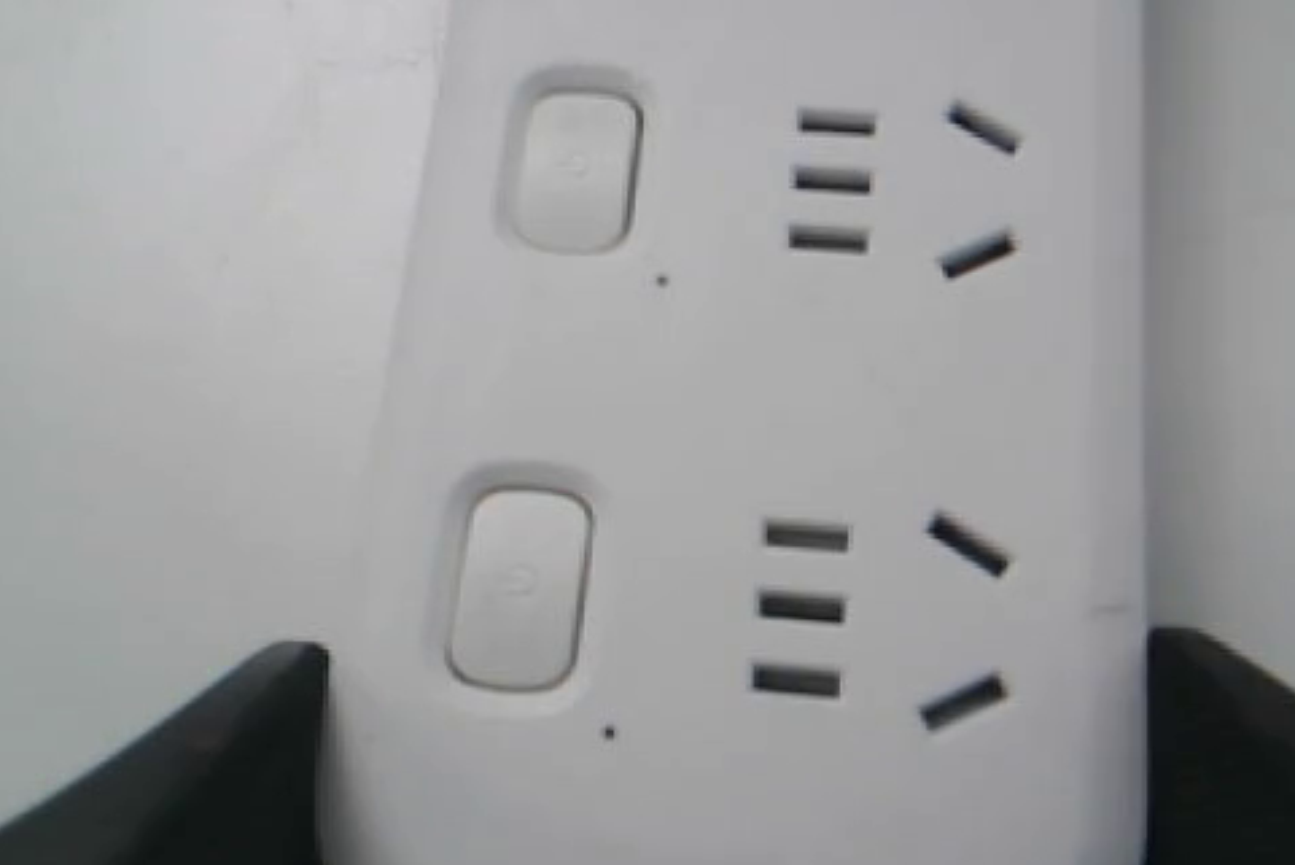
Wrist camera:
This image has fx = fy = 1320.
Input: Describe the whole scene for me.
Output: A white power strip fills most of the view, with rocker-style buttons on the left and dark socket slots on the right. The dark tips of a gripper sit at the lower left and lower right edges, on either side of the strip. The surface around it is pale and plain.
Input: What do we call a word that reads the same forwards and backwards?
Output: A word that reads the same forwards and backwards is called a palindrome.
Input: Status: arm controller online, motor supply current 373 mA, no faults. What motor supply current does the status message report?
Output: The motor supply current is reported as 373 mA.
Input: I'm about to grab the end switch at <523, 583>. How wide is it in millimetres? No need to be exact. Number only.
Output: 10
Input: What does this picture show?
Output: It shows a close-up of a white power strip with switches and sockets, between two dark gripper fingers.
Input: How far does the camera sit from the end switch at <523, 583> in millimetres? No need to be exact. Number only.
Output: 108
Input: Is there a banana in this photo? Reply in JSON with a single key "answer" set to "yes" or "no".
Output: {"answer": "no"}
